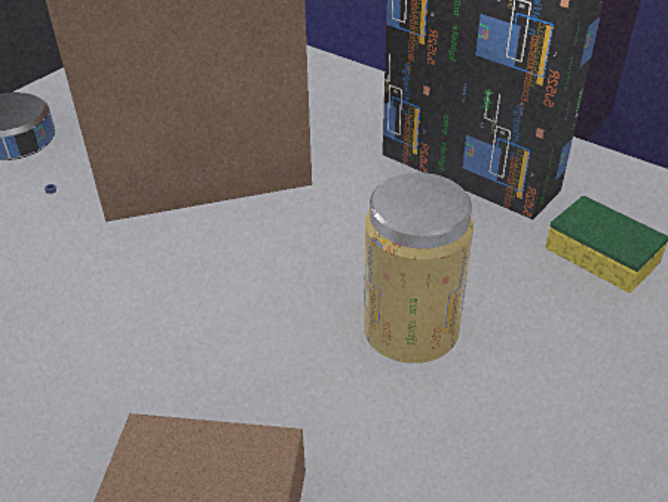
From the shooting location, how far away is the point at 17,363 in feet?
2.013

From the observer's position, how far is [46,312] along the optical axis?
0.654m

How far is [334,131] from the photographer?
85.8 cm

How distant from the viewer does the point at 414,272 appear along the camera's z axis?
53.6cm

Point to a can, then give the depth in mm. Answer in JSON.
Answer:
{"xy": [9, 126], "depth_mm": 804}

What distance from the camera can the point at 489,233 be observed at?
0.723 metres

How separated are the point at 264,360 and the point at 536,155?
11.95 inches

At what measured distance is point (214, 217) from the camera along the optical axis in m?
0.746

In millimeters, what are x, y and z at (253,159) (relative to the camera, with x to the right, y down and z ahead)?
(-76, -86, 745)

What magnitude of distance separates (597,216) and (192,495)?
1.410ft

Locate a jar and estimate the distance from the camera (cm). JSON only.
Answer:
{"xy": [416, 266], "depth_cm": 53.2}

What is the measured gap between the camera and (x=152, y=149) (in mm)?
708

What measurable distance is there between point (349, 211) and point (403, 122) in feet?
0.357

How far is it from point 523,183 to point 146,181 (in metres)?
0.349

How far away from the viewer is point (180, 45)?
65.4 centimetres

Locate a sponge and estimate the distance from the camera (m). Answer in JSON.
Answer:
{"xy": [606, 242], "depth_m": 0.662}

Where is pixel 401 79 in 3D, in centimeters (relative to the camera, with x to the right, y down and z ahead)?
(6.5, -16.5, 75.0)
